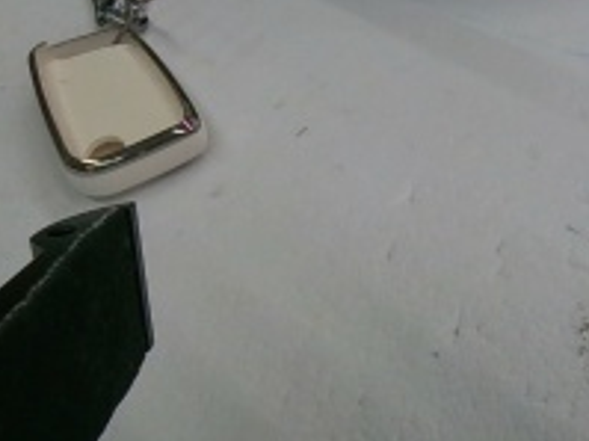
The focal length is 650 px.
In this image, which is closer: pixel column 294, row 338 or pixel column 433, row 152? Tell me briefly.
=> Going with pixel column 294, row 338.
What's the distance to pixel column 549, row 102 from the camera position? Round it. Tell me briefly.
=> It's 19 cm away.
Please determine how far apart pixel column 549, row 102 and pixel column 273, row 102 are. Round it. Tell me briefly.
=> Somewhere around 9 cm.
